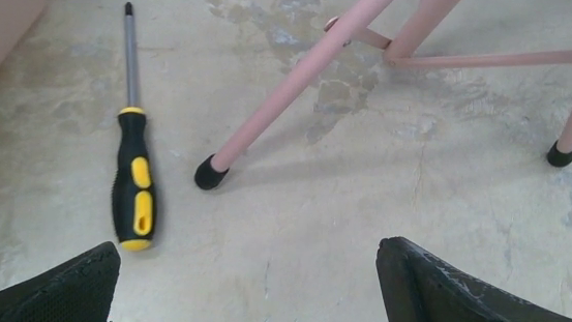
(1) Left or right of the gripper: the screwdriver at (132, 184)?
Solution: Left.
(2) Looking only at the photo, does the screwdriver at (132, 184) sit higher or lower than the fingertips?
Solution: Higher.
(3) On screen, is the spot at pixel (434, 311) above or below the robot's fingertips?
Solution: Below.
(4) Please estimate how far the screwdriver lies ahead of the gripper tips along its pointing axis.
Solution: 11.5cm.
